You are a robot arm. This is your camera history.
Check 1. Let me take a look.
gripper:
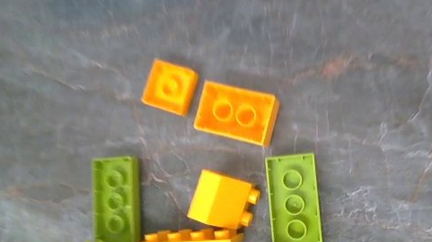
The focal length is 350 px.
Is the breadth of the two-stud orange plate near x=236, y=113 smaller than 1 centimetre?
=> no
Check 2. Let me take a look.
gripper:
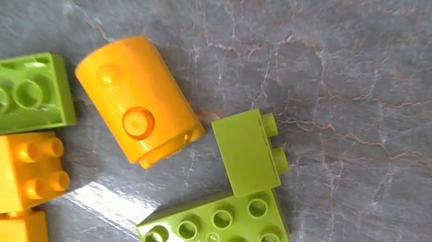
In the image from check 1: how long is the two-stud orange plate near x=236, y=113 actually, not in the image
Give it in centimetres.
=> 5.1 centimetres
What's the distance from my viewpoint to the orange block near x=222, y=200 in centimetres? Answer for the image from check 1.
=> 21.8 centimetres
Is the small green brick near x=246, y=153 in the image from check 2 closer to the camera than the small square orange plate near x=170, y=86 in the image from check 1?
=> yes
